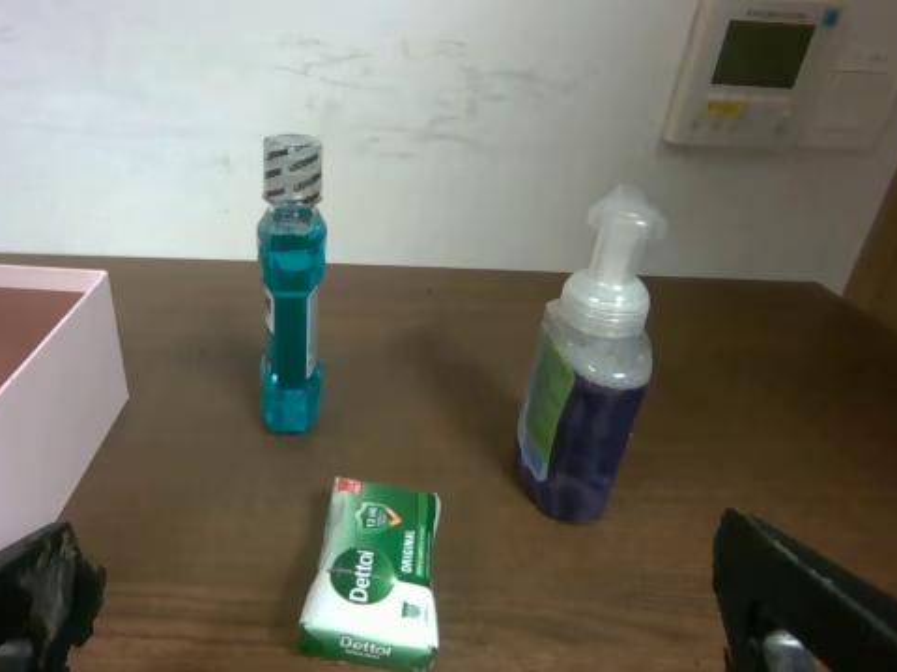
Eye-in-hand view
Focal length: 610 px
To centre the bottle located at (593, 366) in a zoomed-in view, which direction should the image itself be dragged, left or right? Left
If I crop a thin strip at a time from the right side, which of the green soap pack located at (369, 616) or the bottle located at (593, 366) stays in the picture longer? The green soap pack
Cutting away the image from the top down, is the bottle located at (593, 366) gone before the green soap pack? Yes
